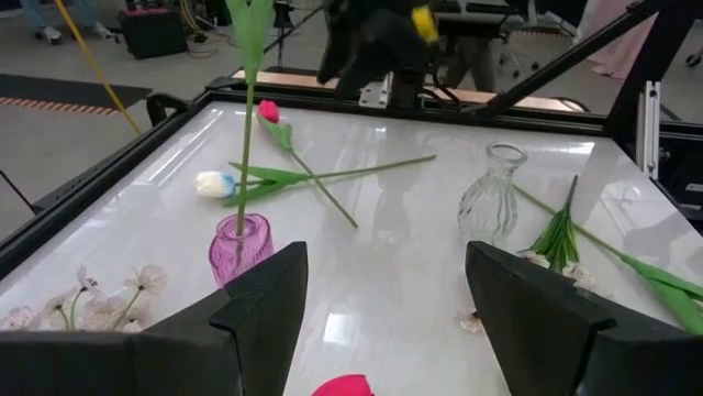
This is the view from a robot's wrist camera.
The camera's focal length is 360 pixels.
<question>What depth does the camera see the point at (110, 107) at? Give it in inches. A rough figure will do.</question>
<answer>About 106 inches from the camera.</answer>
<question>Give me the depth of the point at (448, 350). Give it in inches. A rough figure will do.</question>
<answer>Roughly 12 inches.</answer>
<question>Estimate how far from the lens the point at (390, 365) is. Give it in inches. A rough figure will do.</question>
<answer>11 inches from the camera.</answer>
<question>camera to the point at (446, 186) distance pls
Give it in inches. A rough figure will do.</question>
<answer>Estimated at 19 inches.</answer>
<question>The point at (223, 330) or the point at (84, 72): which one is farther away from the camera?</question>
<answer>It's the point at (84, 72).</answer>
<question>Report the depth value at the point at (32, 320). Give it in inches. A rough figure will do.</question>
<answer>I'd estimate 10 inches.</answer>
